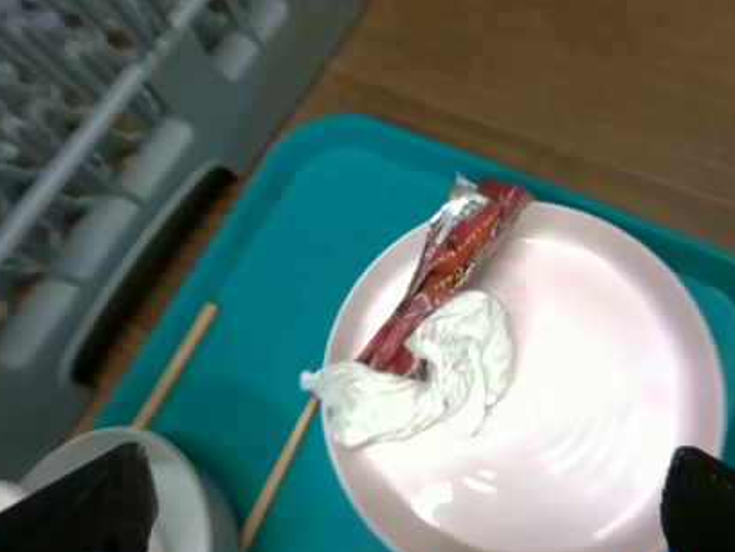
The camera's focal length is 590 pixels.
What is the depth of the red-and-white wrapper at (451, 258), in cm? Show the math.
True size ≈ 10.6 cm
Opposite edges: (384, 370), (499, 180)
Size in pixels = √((499 - 384)² + (370 - 180)²) = 222 px
Distance from the camera = focal length · true size / size in pixels = 590 · 10.6 / 222 = 28.2 cm
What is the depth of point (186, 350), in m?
0.34
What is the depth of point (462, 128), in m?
0.36
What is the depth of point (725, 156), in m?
0.33
